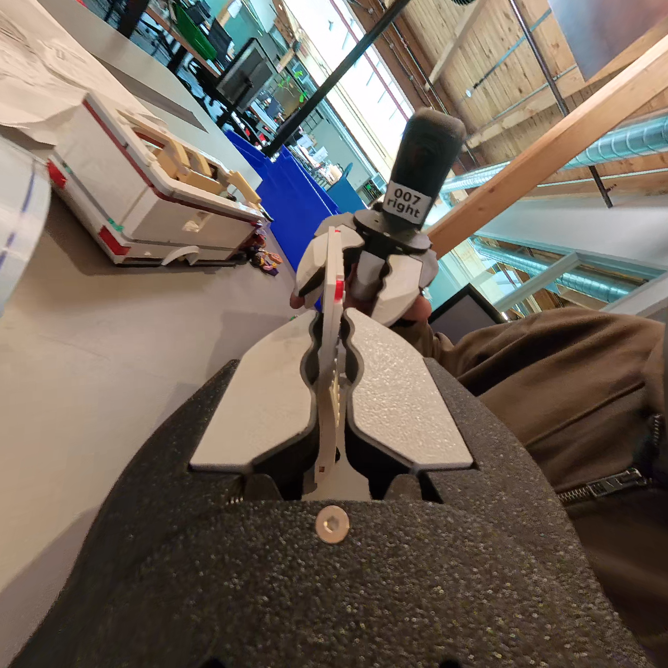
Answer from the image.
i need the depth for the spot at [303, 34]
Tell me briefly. About 194.7 inches from the camera.
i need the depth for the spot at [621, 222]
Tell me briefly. About 103.8 inches from the camera.
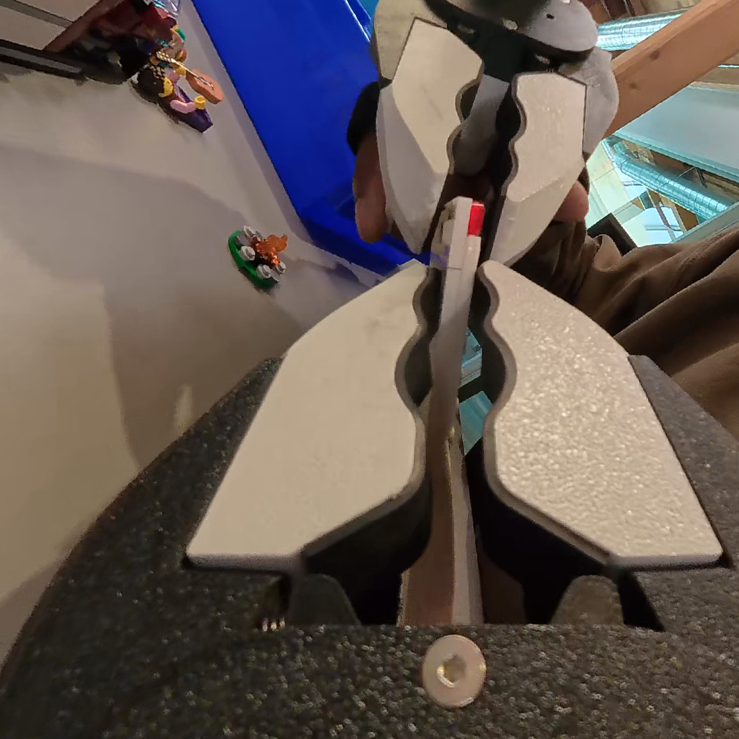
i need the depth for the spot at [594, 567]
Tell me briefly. About 2.5 inches from the camera.
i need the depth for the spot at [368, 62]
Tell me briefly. About 12.7 inches from the camera.
